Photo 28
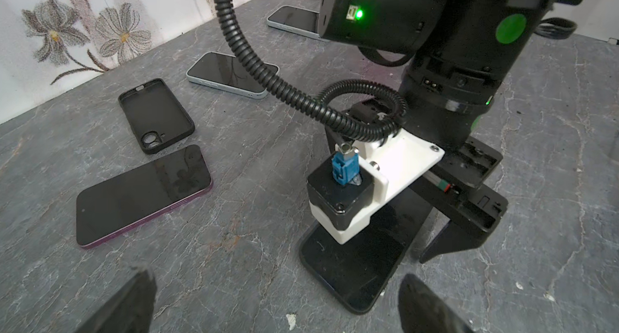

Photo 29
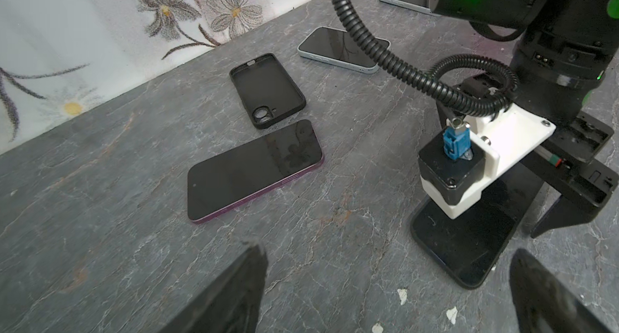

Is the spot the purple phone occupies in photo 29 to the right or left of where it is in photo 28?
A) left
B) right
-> B
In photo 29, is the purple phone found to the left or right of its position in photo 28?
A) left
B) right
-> B
